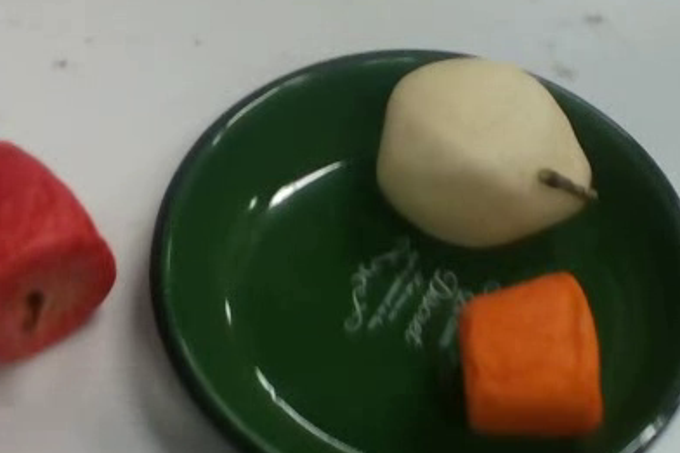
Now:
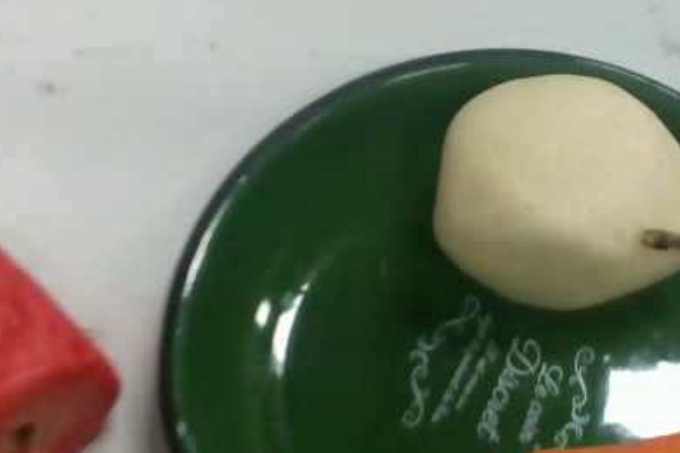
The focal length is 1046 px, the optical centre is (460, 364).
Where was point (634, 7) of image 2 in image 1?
[535, 41]
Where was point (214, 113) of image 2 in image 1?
[197, 91]
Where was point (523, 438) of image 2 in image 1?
[441, 344]
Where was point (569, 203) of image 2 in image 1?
[484, 146]
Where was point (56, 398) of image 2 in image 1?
[70, 267]
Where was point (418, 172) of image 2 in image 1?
[363, 141]
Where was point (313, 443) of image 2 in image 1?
[270, 337]
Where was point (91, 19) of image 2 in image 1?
[98, 16]
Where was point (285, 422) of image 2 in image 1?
[248, 320]
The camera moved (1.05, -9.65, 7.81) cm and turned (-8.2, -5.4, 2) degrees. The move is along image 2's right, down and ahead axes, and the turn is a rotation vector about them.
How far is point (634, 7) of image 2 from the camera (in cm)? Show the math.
Same point in image 1: (535, 41)
Lens distortion: small
Without the rotation = (535, 41) rotated by (8.2, 5.4, -2) degrees = (628, -141)
Shift in y = -141 − 7 = -148 px
Pixels from centre = -141 − 364 = -505 px
Depth = (focal length × move down − pixels from centre × move ahead) / shift = (1046 × (-9.65) − (-505) × 7.81) / (-148) = (-10093.9 − (-3944.05)) / (-148) = -6149.85 / (-148) = 41.6 cm
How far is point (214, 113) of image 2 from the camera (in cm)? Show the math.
Same point in image 1: (197, 91)
Lens distortion: small
Without the rotation = (197, 91) rotated by (8.2, 5.4, -2) degrees = (278, -61)
Shift in y = -61 − 113 = -174 px
Pixels from centre = -61 − 364 = -425 px
Depth = (focal length × move down − pixels from centre × move ahead) / shift = (1046 × (-9.65) − (-425) × 7.81) / (-174) = (-10093.9 − (-3319.25)) / (-174) = -6774.65 / (-174) = 38.9 cm
